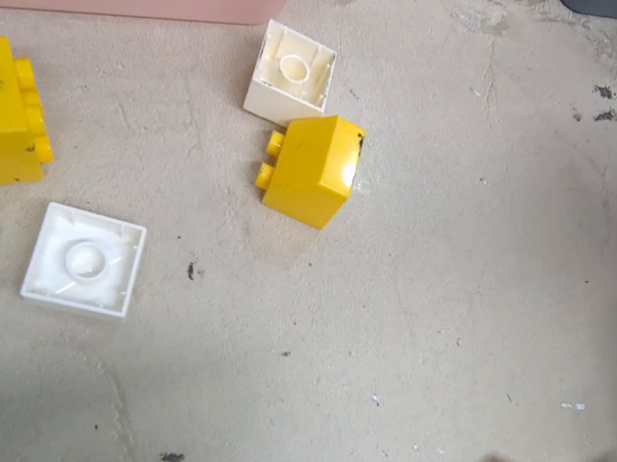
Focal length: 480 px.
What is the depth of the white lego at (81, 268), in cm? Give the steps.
Actual size ≈ 3.1 cm
Edge pixels: (71, 308), (97, 215)
Size in the image = √((97 − 71)² + (308 − 215)²) = 97 px
Distance = focal length × actual size / size in the image = 480 × 3.1 / 97 = 15.3 cm
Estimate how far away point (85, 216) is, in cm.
16.6
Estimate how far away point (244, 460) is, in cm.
17.7
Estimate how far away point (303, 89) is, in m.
0.207
